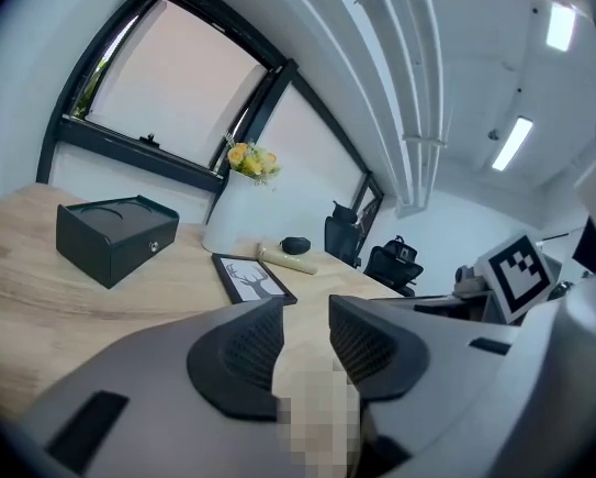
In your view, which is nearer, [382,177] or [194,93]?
[194,93]

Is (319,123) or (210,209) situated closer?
(210,209)

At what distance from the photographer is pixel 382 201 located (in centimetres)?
275.3

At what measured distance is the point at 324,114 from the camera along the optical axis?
112.1cm

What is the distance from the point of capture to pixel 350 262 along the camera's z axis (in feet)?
5.08

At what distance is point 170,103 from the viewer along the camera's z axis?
1.870 feet

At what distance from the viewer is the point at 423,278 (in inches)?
99.58

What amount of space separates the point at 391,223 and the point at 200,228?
3262mm

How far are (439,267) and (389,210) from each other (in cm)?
140.2

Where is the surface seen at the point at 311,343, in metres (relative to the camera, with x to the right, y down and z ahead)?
(0.022, 0.194, 0.285)

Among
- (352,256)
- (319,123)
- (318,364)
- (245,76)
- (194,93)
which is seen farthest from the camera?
(352,256)

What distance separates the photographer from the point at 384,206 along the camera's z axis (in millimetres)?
2727

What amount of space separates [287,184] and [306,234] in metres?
0.59

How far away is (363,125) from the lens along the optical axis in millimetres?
1195

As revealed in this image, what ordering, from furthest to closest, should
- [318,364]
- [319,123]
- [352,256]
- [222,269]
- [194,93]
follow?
[352,256] → [319,123] → [194,93] → [222,269] → [318,364]

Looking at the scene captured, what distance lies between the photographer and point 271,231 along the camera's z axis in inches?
51.31

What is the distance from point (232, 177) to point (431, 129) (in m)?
1.59

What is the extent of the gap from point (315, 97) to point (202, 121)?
0.83 metres

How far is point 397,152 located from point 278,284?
1922mm

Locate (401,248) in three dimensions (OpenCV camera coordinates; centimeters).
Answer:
(95.0, 10.9, 138.2)

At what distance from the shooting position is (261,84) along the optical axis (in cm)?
73.4

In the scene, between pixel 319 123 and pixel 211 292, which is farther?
pixel 319 123

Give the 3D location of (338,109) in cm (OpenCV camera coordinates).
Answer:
(32.2, -104.6, 108.4)
